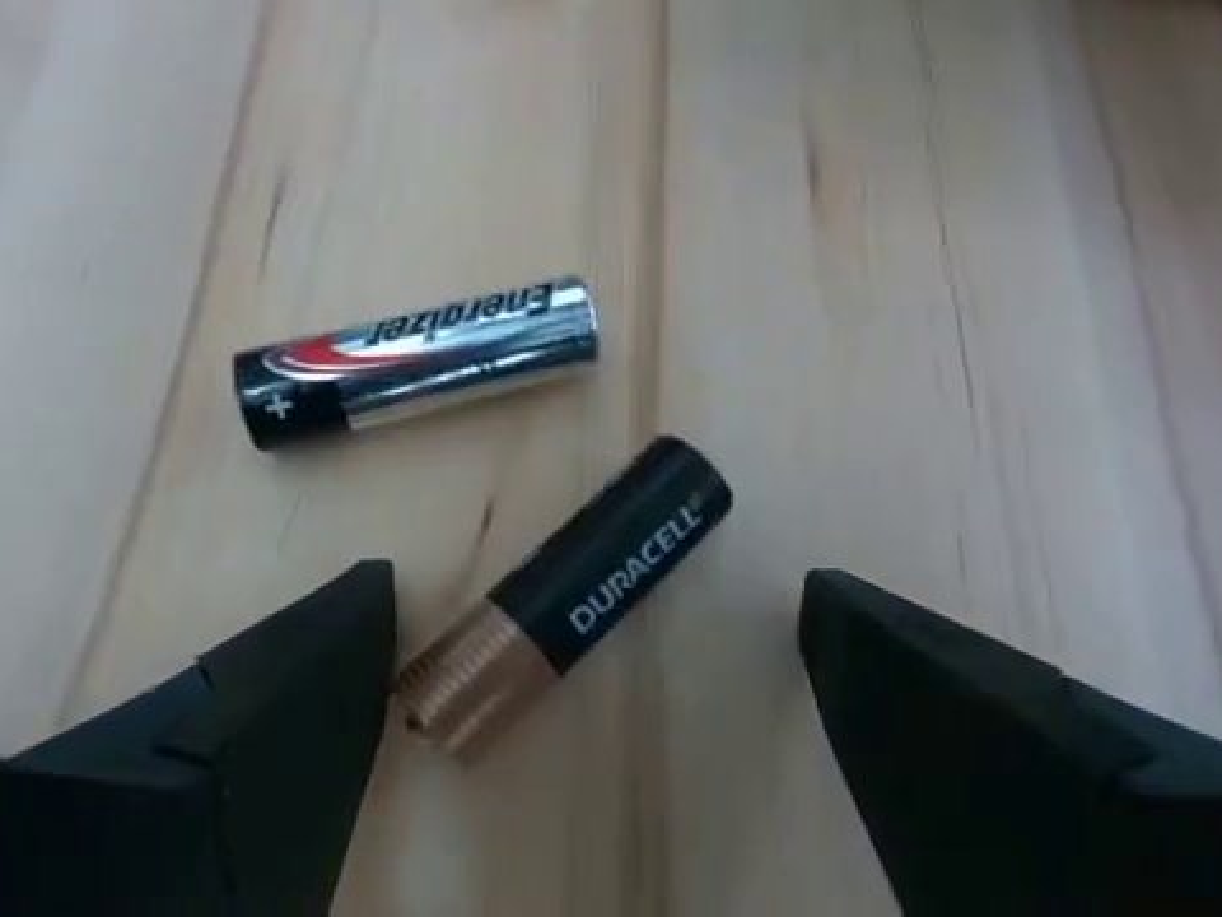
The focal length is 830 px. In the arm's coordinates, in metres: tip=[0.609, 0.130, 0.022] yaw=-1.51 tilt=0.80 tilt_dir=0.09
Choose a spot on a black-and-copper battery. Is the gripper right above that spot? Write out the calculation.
Black-and-copper battery: at (561, 604)
Going straight down, the gripper lands at: (605, 610)
Offset right in the picture: about -0.006 m
Offset up in the picture: about -0.001 m
Picture right, in the arm's axes = (cos(yaw), sin(yaw)) = (cos(-1.51), sin(-1.51)) = (0.061, -0.998)
Picture up, in the arm's axes = (-sin(yaw), cos(yaw)) = (0.998, 0.061)
Move = offset right * picture right + offset up * picture up = -0.006 * (0.061, -0.998) + (-0.001) * (0.998, 0.061) = (-0.001, 0.006) m
Target = tip + move = (0.609, 0.130) + (-0.001, 0.006) = (0.608, 0.136) m
Length of the move = sqrt((-0.001)^2 + 0.006^2) = 0.006 m
Lined up (within 0.02 m)? 0.006 < 0.02, so yes
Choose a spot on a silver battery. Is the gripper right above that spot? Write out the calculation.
Silver battery: at (416, 360)
Going straight down, the gripper lands at: (605, 610)
Offset right in the picture: about -0.024 m
Offset up in the picture: about 0.031 m
Picture right, in the arm's axes = (cos(yaw), sin(yaw)) = (cos(-1.51), sin(-1.51)) = (0.061, -0.998)
Picture up, in the arm's axes = (-sin(yaw), cos(yaw)) = (0.998, 0.061)
Move = offset right * picture right + offset up * picture up = -0.024 * (0.061, -0.998) + 0.031 * (0.998, 0.061) = (0.029, 0.026) m
Target = tip + move = (0.609, 0.130) + (0.029, 0.026) = (0.638, 0.156) m
Length of the move = sqrt(0.029^2 + 0.026^2) = 0.039 m
Lined up (within 0.02 m)? 0.039 >= 0.02, so no
